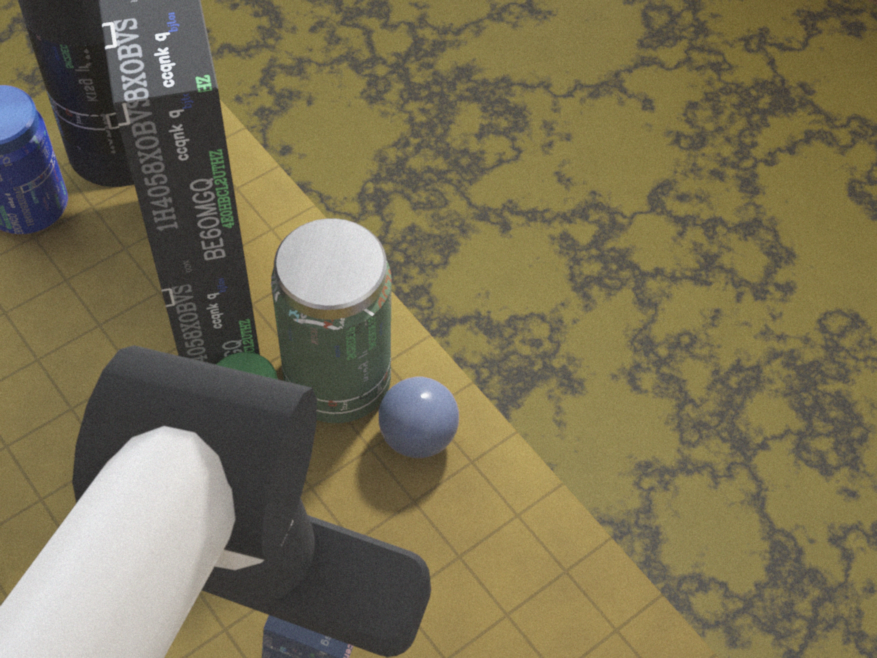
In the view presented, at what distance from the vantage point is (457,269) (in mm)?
1869

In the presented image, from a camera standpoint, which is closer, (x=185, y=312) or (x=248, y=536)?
(x=248, y=536)

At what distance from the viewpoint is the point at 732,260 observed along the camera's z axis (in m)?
1.895

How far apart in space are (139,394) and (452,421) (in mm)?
502

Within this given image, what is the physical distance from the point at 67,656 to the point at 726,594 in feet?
4.614

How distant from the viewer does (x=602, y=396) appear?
69.28 inches

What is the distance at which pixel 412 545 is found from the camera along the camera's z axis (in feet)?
2.848

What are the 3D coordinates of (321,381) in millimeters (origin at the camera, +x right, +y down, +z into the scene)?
(-79, 35, 863)

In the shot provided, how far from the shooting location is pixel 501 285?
1.856 metres

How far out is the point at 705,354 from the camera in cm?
180.2

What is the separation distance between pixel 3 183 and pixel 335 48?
1226mm

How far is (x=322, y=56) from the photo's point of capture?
209.5cm

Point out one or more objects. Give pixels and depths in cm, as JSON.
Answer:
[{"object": "jar", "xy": [334, 316], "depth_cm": 80.2}, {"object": "ball", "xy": [418, 417], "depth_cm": 86.2}]

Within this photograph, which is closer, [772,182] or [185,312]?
[185,312]

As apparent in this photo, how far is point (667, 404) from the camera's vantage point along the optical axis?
175.6cm

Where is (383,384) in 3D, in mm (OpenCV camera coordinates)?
(-39, 40, 905)

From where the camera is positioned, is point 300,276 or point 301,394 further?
point 300,276

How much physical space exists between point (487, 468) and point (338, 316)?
0.175 m
